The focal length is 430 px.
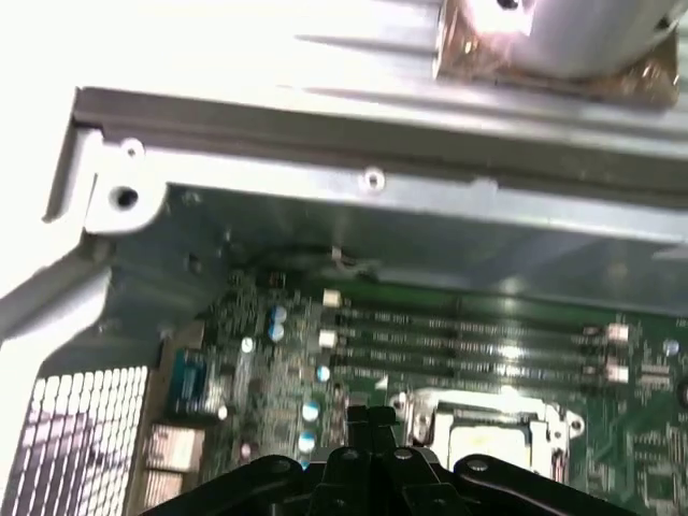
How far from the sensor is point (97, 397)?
0.150m

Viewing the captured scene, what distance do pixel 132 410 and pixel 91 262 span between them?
10.8cm

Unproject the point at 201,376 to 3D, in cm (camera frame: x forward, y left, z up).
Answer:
(22.3, 7.3, -6.0)

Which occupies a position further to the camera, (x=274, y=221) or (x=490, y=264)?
(x=490, y=264)

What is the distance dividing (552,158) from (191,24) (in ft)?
0.939

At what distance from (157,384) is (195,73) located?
0.202 m

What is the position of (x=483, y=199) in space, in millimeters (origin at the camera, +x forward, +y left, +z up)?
(88, -29, 13)

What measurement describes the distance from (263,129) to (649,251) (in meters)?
0.122

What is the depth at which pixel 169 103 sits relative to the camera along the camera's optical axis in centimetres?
9.0

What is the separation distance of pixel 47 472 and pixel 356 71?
0.890ft

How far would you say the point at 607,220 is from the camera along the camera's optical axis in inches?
3.46

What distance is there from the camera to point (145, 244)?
113 millimetres

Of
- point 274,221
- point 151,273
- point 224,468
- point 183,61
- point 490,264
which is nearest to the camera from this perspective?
point 151,273

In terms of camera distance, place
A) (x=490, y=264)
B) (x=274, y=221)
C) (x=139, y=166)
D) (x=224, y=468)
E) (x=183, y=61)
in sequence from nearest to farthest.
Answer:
(x=139, y=166) < (x=274, y=221) < (x=490, y=264) < (x=224, y=468) < (x=183, y=61)

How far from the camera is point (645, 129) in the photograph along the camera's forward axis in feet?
0.936

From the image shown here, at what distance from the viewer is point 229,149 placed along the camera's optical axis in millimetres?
89

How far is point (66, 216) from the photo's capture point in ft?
0.286

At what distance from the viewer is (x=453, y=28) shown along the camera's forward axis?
0.933 ft

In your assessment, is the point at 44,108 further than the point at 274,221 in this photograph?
No

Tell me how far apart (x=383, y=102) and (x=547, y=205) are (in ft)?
0.726

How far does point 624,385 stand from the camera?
0.229 meters

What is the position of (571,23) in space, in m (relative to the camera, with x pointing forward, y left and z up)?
(0.244, -0.133, 0.139)

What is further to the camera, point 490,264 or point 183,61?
point 183,61
